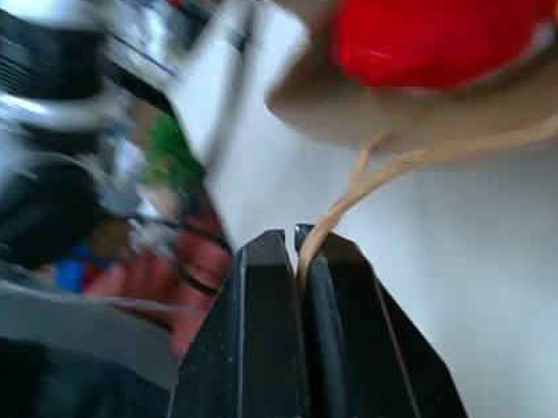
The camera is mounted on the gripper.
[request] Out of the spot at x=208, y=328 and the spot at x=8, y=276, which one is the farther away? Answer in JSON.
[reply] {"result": "spot at x=8, y=276"}
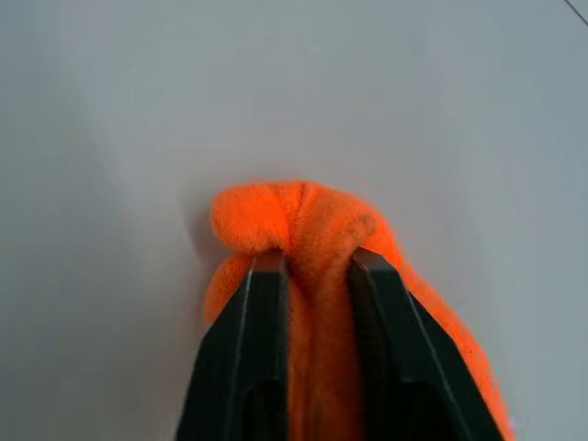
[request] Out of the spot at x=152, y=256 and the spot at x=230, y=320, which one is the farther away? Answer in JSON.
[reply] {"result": "spot at x=152, y=256"}
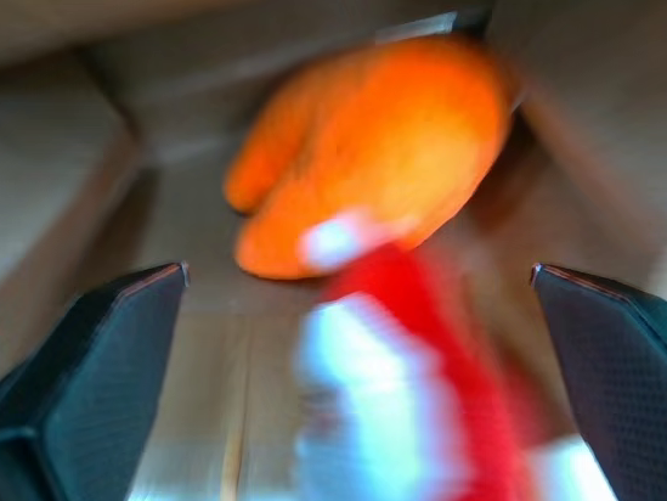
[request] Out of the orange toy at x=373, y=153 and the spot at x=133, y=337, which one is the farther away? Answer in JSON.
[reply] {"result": "orange toy at x=373, y=153"}
